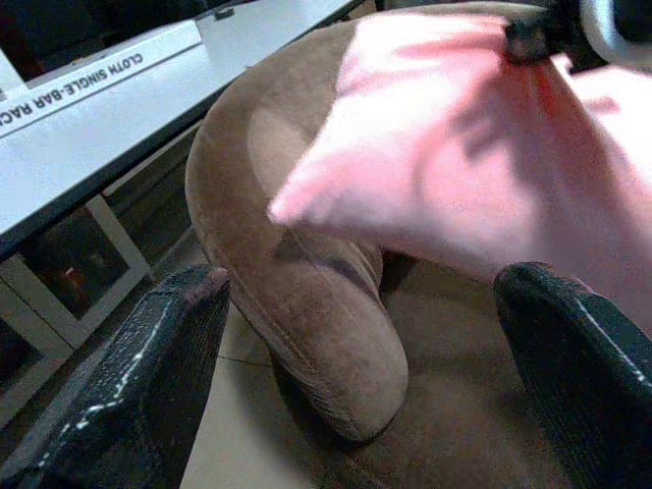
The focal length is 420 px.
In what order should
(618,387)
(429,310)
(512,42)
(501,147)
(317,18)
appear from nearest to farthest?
(618,387) < (512,42) < (501,147) < (429,310) < (317,18)

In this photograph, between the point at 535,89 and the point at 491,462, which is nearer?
the point at 535,89

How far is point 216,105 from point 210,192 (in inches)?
7.48

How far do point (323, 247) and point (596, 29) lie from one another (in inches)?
12.24

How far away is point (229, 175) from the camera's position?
514mm

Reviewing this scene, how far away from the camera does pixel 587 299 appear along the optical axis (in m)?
0.074

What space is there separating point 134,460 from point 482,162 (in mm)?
324

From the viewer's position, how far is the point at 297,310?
428mm

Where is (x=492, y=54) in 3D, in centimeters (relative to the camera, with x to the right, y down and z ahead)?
(13.5, -15.6, 33.8)

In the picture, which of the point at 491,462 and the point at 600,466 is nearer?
the point at 600,466

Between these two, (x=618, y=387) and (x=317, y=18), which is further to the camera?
(x=317, y=18)

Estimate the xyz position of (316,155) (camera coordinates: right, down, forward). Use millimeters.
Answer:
(-9, -80, 369)

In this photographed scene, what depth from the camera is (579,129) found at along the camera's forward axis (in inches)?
12.06

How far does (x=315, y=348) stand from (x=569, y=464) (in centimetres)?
36.2

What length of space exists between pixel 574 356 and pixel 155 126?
61.2 centimetres

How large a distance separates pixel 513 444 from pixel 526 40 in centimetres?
41.8

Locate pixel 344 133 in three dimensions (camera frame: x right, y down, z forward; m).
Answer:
(0.016, -0.099, 0.369)

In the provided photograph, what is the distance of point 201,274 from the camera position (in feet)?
0.289

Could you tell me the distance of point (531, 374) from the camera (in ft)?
0.287

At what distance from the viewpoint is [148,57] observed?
969 mm

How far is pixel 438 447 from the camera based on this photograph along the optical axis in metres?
0.500

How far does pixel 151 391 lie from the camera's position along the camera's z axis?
0.203 ft

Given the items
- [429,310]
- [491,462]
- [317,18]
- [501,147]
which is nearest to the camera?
[501,147]
